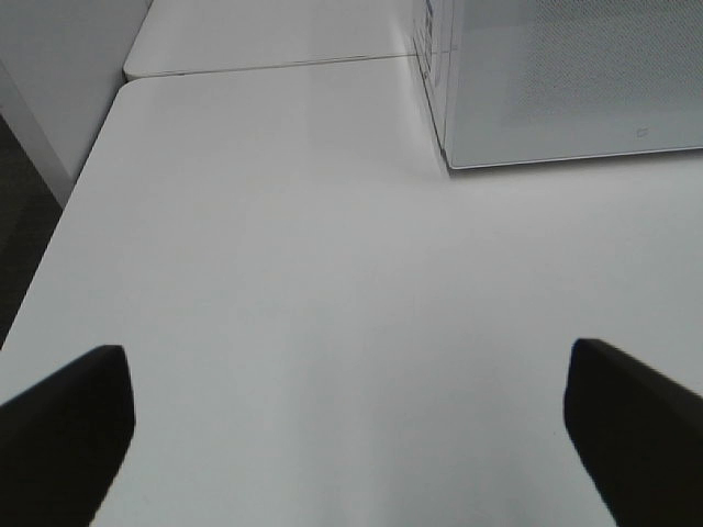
To line the gripper up with the microwave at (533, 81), it needs to move 15.2 cm to the right.
The depth of the microwave is 43.5 cm.
